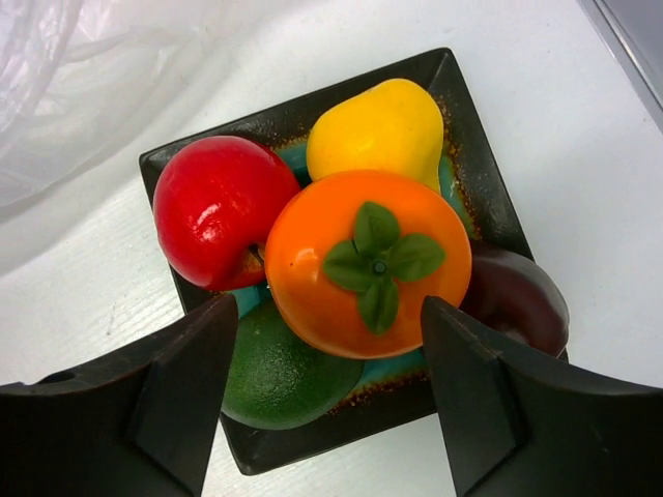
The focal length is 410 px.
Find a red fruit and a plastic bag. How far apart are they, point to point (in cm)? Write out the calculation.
Red fruit: pixel (224, 188), depth ≈ 18.9 cm
Plastic bag: pixel (86, 64), depth ≈ 26.0 cm
Gap in the image plane ≈ 14.1 cm
Depth gap = 26.0 − 18.9 = 7.1 cm
Straight-line distance = √(gap in the image plane² + depth gap²) = √(14.1² + 7.1²) = 15.8 cm
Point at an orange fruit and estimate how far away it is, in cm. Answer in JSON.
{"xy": [325, 313], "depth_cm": 15.9}
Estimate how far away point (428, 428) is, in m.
0.259
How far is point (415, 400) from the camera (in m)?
0.240
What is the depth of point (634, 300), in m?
0.261
